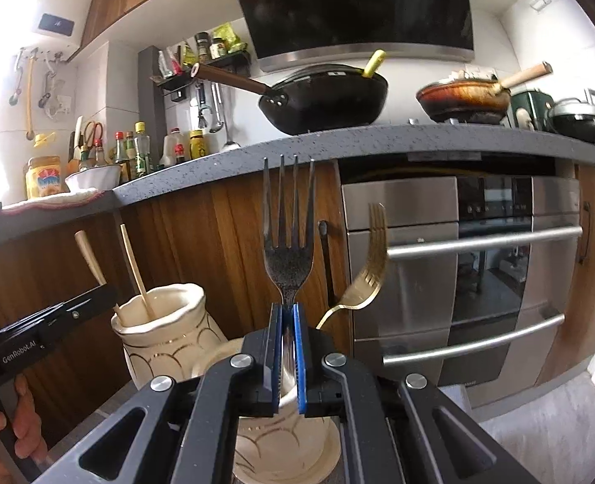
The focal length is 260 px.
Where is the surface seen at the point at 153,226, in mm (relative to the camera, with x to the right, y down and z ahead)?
(-297, -33, 469)

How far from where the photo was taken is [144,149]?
719 mm

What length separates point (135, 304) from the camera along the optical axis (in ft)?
0.620

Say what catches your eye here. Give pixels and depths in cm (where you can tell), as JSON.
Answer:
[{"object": "dark steel fork", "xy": [289, 265], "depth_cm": 12.6}, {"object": "chopstick jar", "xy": [171, 330], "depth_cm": 15.0}, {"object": "gold fork", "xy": [364, 276]}, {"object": "steel oven", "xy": [454, 267], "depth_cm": 39.6}]

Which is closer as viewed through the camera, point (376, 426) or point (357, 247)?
point (376, 426)

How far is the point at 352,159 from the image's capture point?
388 mm

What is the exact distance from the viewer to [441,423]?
5.2cm

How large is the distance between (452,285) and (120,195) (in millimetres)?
674

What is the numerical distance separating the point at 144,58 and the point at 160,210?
99.3cm

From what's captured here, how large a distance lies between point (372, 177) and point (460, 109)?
42.4cm

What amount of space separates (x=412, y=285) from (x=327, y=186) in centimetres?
22.7

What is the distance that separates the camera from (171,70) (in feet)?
2.525

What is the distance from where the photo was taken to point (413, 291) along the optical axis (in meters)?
0.420

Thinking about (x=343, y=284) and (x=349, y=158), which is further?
(x=343, y=284)

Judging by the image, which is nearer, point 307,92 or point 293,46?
point 307,92

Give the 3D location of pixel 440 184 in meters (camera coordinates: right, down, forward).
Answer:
(0.236, -0.096, 0.368)

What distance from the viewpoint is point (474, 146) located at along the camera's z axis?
316 mm

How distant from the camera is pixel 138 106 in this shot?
87.8 cm
